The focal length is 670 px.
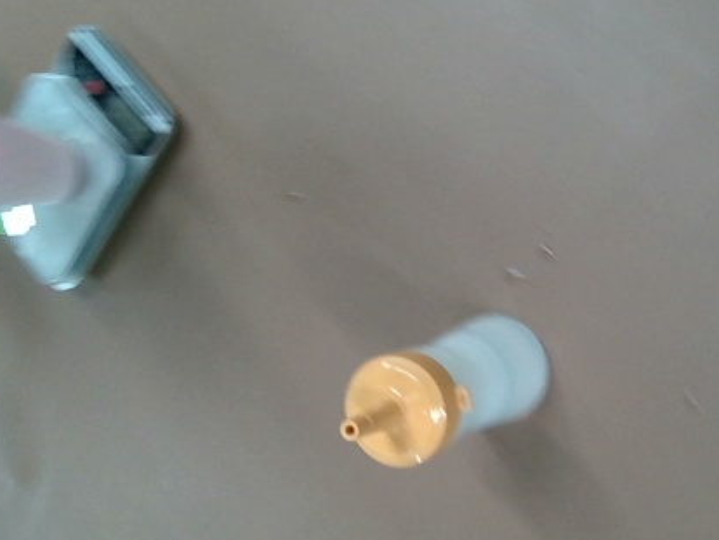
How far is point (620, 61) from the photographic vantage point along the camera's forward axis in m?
0.410

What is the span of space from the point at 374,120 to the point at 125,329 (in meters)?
0.309

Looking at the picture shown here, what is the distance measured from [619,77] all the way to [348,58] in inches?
7.89

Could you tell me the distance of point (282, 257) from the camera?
1.783 ft

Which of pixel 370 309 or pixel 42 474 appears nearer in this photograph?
pixel 370 309

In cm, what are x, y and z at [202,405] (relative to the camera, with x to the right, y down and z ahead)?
(-13.4, 11.7, 58.7)

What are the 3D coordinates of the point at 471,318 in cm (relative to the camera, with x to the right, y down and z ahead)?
(7.8, 3.4, 45.8)

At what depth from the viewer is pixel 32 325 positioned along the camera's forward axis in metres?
0.705

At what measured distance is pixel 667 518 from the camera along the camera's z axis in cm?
38.8

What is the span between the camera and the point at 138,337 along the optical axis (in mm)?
628

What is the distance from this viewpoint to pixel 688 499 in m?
0.382

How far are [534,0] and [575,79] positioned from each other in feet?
0.199

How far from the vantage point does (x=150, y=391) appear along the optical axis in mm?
620

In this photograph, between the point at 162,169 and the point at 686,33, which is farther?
the point at 162,169

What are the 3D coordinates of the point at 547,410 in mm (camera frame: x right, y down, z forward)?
(124, 93, 429)

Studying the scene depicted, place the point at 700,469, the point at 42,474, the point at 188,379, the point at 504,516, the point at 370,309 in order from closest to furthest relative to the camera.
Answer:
the point at 700,469
the point at 504,516
the point at 370,309
the point at 188,379
the point at 42,474

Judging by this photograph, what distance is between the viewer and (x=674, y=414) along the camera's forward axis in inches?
15.27

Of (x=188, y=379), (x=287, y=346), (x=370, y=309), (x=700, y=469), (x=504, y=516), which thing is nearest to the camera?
(x=700, y=469)

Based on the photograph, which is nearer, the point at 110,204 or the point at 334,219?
the point at 334,219

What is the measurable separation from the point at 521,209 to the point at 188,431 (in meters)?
0.351

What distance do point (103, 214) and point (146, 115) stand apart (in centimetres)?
9.3

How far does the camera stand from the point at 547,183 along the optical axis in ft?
1.418

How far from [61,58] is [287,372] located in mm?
362
